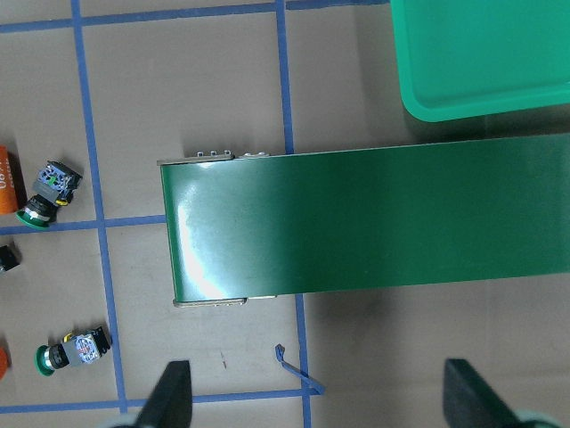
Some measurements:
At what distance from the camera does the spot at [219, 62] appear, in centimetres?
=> ~48.9 centimetres
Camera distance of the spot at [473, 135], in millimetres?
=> ~498 millimetres
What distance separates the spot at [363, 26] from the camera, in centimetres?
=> ~48.4 centimetres
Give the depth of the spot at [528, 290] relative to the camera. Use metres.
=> ~0.518 metres
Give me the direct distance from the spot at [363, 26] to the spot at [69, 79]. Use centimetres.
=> ~35.6 centimetres
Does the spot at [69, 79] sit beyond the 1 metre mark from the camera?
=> No
